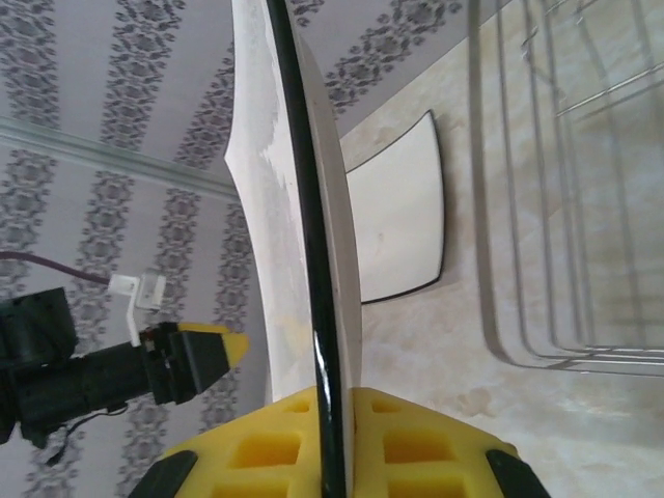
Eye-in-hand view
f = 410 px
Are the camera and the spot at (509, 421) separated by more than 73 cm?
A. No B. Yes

A

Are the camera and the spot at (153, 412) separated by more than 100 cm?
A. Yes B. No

B

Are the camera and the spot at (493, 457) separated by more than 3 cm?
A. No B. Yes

B

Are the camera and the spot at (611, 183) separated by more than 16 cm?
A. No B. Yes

B

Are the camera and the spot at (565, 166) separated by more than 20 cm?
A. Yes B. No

A

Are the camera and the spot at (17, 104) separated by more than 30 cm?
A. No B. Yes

B

